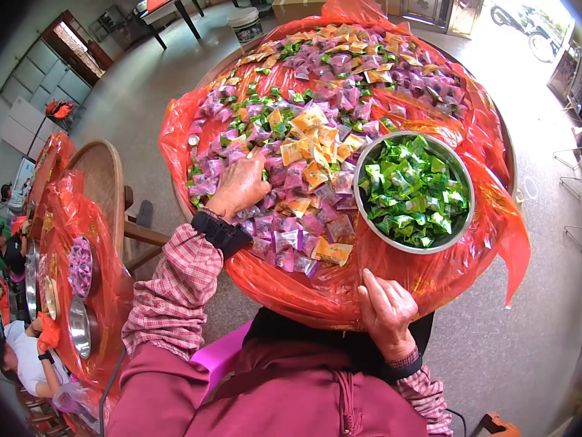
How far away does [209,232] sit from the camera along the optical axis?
0.916ft

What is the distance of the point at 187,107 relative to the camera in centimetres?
47.4

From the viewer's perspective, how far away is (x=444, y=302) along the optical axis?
0.293m

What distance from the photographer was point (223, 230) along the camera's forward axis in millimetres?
288

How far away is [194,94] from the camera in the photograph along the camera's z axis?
0.490 meters

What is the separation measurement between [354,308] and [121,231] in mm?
607

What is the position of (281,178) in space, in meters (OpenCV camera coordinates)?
(-0.018, -0.075, 0.409)

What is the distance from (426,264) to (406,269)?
0.121 ft

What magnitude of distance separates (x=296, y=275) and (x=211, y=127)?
404mm

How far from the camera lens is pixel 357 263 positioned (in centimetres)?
35.4

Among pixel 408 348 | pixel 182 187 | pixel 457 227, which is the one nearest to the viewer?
pixel 408 348

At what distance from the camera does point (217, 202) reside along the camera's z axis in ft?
0.968

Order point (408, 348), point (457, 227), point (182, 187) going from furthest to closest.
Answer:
point (182, 187), point (457, 227), point (408, 348)

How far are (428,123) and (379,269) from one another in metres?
0.341

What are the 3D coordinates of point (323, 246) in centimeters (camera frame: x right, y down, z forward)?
(5.5, 4.7, 37.4)

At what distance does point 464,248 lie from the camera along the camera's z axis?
11.69 inches

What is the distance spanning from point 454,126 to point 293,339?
1.889 ft

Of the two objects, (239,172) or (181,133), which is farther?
(181,133)

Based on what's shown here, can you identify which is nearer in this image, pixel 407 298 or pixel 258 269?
pixel 407 298

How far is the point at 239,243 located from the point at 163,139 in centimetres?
31.5

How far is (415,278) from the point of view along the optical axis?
307 millimetres

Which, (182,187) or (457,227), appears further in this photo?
(182,187)

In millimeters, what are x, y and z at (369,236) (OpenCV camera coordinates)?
(131, 31, 357)
